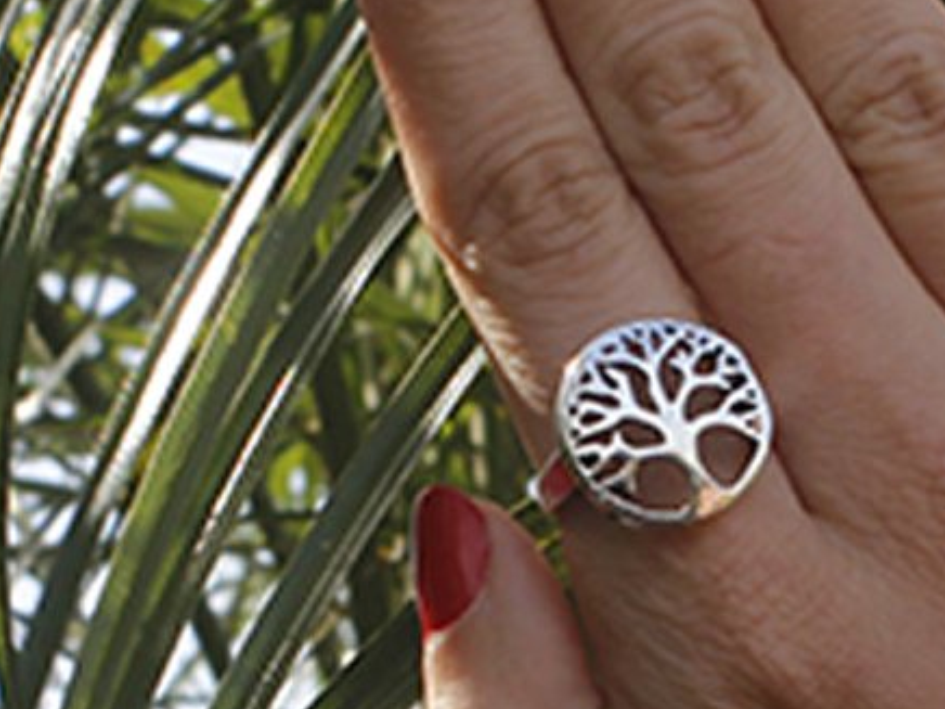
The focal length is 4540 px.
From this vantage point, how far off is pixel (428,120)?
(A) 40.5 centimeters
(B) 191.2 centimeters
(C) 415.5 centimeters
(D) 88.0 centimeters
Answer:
(A)
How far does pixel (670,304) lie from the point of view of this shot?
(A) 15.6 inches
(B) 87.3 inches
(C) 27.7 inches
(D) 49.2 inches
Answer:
(A)
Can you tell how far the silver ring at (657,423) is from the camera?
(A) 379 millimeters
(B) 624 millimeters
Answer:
(A)
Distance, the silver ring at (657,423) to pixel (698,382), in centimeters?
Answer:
0.8 centimeters
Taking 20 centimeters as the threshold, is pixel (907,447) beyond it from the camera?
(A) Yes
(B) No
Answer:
(A)
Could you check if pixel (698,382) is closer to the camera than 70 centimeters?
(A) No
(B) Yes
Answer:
(B)
